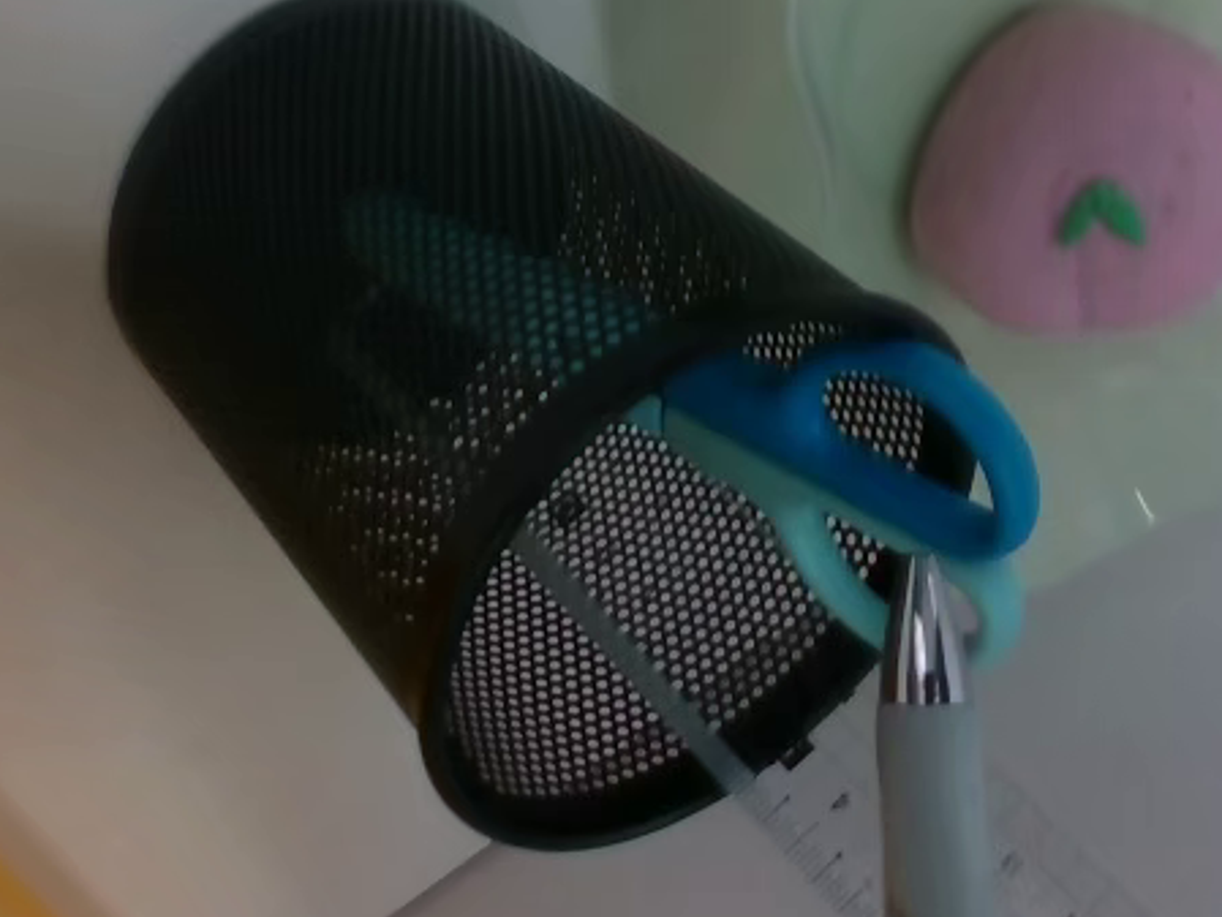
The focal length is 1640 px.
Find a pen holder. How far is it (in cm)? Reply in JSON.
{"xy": [390, 425], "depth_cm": 19.7}
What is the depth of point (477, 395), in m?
0.189
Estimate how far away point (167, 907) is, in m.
0.341
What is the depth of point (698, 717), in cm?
22.9
